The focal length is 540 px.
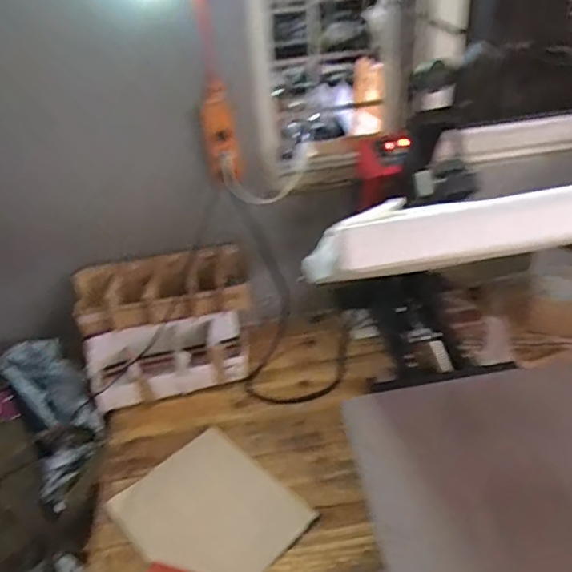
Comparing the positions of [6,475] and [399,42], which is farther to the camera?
[399,42]

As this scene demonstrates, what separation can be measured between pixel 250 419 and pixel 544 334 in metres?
0.636

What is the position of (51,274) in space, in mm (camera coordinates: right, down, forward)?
(-481, -24, 1107)

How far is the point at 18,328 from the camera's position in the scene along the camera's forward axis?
1.190m

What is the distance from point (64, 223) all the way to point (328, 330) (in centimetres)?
57.8

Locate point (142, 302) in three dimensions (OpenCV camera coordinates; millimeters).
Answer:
(-282, 32, 1056)

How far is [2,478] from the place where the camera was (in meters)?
0.873

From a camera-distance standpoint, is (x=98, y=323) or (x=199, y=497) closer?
(x=199, y=497)

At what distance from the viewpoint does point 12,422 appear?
0.928 metres

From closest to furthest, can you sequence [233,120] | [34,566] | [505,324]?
[34,566], [233,120], [505,324]

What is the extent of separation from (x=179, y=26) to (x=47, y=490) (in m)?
0.834

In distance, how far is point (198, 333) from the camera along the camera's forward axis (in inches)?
43.34

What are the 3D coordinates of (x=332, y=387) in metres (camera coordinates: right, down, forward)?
(0.090, 0.198, 1.055)

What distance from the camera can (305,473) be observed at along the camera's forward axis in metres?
0.890

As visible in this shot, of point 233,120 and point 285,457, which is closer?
point 285,457

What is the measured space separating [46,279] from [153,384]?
316mm

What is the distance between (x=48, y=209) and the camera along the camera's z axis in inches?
36.40

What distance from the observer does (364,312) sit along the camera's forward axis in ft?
4.085

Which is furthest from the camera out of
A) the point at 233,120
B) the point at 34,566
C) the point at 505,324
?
the point at 505,324

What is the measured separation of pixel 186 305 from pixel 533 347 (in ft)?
2.289

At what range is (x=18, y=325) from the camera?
1178 millimetres

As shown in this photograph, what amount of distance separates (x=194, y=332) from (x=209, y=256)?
156mm

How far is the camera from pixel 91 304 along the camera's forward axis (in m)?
1.124
